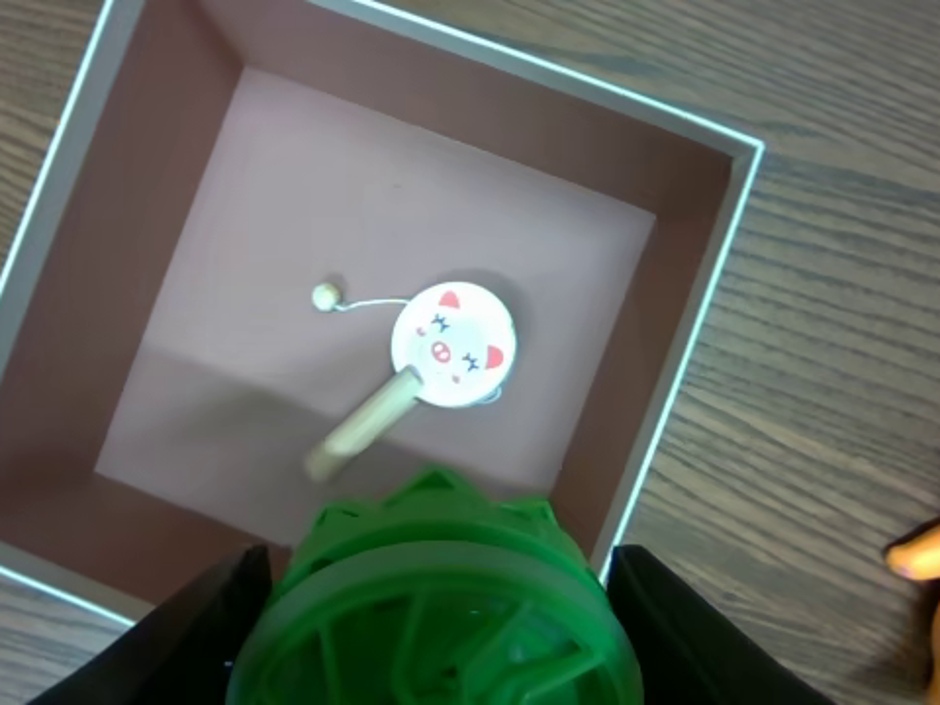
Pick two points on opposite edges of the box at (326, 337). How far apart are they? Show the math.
True span: about 19.0 cm
Edge pixels: (20, 226), (648, 455)
Span in the image = sqrt((648 - 20)^2 + (455 - 226)^2) = 668 px
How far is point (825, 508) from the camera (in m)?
0.262
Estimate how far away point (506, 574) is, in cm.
7.6
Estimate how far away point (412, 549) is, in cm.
7.9
